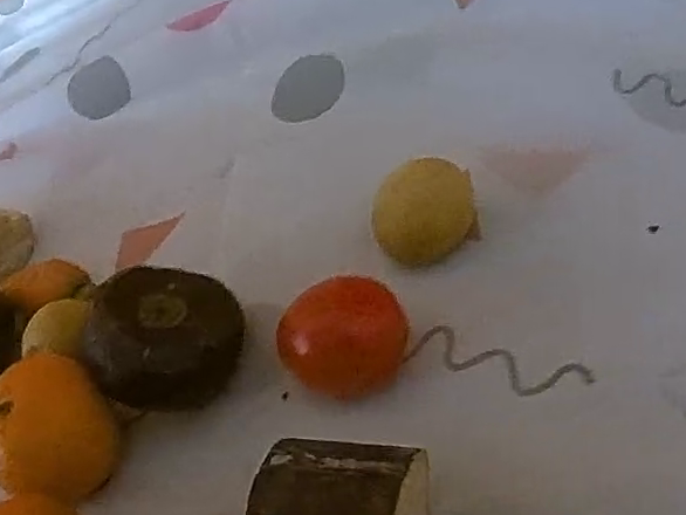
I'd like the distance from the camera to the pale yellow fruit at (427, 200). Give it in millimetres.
About 178 millimetres

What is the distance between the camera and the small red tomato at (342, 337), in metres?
About 0.161 metres

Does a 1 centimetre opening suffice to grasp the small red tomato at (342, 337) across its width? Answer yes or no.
No

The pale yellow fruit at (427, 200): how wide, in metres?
About 0.027 metres

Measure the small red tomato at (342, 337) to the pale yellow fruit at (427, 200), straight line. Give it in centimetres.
About 4.4 centimetres

